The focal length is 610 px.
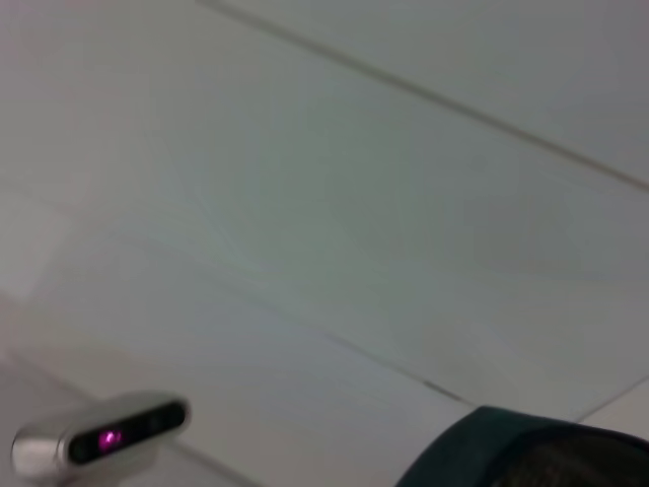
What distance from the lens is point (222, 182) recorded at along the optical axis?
577 mm

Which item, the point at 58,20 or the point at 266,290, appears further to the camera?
the point at 266,290

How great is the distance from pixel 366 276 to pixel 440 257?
9.2 centimetres

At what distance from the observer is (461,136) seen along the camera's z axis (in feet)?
1.397

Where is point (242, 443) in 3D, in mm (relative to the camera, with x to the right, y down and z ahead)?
(-164, 367, 1145)

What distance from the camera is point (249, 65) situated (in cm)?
45.8

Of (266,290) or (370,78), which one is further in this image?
(266,290)

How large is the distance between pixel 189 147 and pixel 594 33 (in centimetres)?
35.1

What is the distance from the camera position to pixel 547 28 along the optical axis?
1.151 feet

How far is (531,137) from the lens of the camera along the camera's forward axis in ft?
1.325

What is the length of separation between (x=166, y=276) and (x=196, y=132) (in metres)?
0.284

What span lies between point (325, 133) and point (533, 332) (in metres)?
0.257

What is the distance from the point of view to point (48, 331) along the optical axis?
1.136 metres

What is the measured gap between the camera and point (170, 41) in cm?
47.1

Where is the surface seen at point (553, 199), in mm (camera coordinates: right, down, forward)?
(155, -33, 432)

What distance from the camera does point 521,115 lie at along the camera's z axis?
39.5cm

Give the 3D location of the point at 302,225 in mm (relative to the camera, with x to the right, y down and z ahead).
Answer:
(-27, -19, 576)

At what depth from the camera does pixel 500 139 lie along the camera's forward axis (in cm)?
41.5

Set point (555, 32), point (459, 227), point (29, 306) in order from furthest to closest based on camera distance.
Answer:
point (29, 306), point (459, 227), point (555, 32)

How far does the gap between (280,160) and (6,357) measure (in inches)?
45.56

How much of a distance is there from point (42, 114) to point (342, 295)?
349 mm

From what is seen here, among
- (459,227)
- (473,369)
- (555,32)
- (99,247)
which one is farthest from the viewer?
(99,247)

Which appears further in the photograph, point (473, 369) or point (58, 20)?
point (473, 369)
